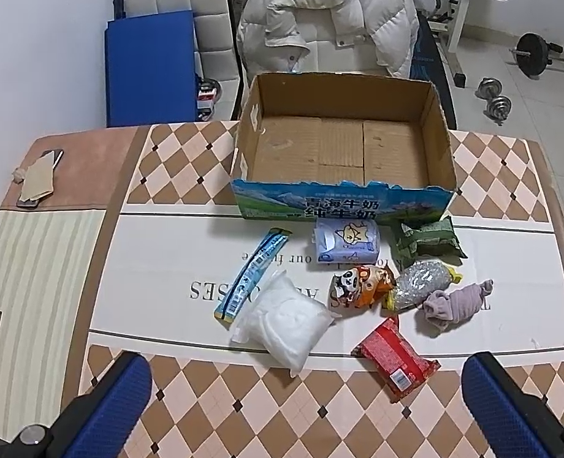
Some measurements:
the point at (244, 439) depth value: 406 millimeters
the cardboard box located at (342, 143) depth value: 620 millimeters
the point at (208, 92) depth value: 1092 millimeters
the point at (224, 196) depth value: 579 millimeters
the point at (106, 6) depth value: 861 millimeters
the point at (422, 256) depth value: 514 millimeters
